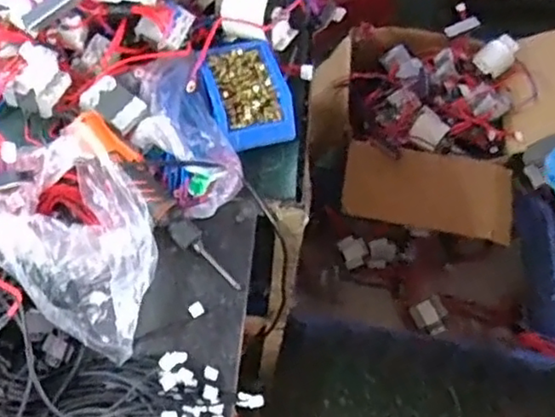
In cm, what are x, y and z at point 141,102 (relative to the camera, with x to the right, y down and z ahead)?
(-18.7, -14.5, 85.8)

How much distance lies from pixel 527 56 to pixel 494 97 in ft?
0.513

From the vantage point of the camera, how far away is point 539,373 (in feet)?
4.999

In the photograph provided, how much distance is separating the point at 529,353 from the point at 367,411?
39.8cm

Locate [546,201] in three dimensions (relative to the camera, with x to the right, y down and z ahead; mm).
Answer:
(639, -16, 1575)

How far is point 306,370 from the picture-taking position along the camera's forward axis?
149.7 cm

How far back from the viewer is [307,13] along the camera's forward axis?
3.397 feet

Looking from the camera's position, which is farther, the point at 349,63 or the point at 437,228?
the point at 349,63

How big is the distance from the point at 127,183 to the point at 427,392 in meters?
1.036

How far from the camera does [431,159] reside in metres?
1.527

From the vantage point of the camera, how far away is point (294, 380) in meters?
1.485

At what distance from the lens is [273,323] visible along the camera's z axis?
1.179 m

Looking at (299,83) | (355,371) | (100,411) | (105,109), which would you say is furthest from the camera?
(355,371)

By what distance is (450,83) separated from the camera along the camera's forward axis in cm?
169.9

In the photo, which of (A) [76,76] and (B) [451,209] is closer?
(A) [76,76]

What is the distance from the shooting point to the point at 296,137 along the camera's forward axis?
2.965 feet

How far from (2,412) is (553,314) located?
4.224ft

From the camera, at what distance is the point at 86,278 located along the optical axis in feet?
2.402

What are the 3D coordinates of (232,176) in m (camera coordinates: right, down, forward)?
(-0.059, -0.042, 0.815)

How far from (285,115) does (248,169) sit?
0.305ft

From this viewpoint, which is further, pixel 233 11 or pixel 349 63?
pixel 349 63

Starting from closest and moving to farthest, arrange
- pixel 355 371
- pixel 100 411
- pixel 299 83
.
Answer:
pixel 100 411, pixel 299 83, pixel 355 371

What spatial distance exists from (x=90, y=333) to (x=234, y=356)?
0.555ft
